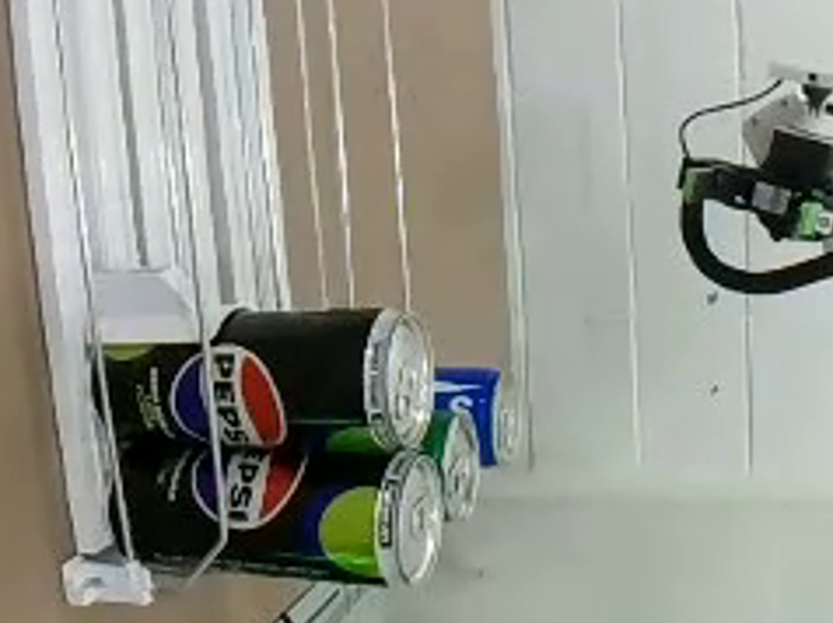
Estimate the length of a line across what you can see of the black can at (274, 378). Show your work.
Actual span ~ 13.5 cm
Opposite edges: (106, 378), (432, 378)
Span in the image = 432 - 106 = 326 px
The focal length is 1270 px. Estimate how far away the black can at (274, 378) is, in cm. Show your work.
Distance = focal length * actual span / span in the image = 1270 * 13.5 / 326 = 52.6 cm
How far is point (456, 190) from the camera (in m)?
1.007
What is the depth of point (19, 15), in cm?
47.0
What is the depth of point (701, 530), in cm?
213.9
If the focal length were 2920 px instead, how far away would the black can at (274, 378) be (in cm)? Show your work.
Distance = focal length * actual span / span in the image = 2920 * 13.5 / 326 = 120.9 cm
